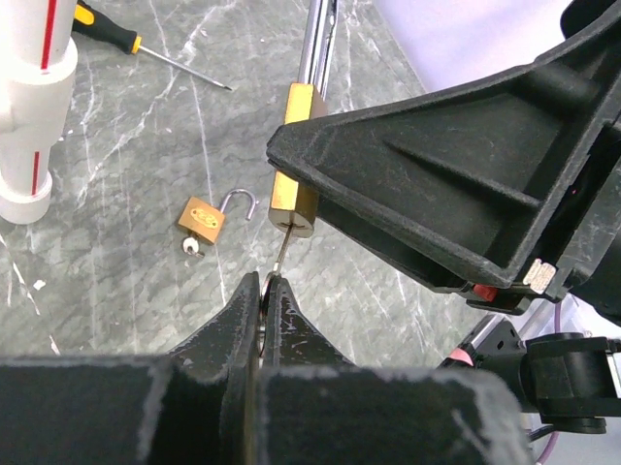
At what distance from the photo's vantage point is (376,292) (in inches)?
18.23

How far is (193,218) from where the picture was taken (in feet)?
1.173

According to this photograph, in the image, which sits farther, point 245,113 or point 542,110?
point 245,113

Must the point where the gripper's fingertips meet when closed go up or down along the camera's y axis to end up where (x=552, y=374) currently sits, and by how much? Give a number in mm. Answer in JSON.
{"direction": "down", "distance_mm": 114}

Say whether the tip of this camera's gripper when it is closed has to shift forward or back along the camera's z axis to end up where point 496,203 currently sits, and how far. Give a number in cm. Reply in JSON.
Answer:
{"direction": "back", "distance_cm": 2.4}

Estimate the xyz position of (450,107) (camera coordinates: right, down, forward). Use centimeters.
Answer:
(4.3, -3.9, 13.2)

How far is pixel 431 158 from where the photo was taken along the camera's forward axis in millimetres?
127

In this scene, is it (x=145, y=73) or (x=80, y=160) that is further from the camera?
(x=145, y=73)

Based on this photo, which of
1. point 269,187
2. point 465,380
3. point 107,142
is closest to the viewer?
point 465,380

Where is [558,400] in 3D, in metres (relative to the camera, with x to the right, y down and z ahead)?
(0.225, 0.153, 0.390)

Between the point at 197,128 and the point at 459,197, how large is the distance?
331 millimetres

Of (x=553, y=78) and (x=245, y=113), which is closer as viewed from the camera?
(x=553, y=78)

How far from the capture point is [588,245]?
0.408 feet

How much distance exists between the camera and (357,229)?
0.192 meters

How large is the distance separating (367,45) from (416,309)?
0.391 meters

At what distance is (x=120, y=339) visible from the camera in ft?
0.997

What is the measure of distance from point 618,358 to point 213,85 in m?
0.462

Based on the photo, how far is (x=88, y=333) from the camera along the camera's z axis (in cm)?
29.4

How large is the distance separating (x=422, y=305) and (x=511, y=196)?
39.6 centimetres

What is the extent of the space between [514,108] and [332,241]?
327 mm

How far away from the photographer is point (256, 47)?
0.491 m

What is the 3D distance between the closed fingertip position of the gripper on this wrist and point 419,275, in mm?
75

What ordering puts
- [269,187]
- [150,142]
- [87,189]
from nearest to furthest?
[87,189] → [150,142] → [269,187]

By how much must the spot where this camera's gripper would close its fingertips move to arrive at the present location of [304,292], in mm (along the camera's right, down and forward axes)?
(8, 40, 261)

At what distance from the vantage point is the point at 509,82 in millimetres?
127

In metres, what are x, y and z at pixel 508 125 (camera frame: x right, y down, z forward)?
(0.060, -0.033, 0.130)

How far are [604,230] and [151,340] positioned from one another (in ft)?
0.966
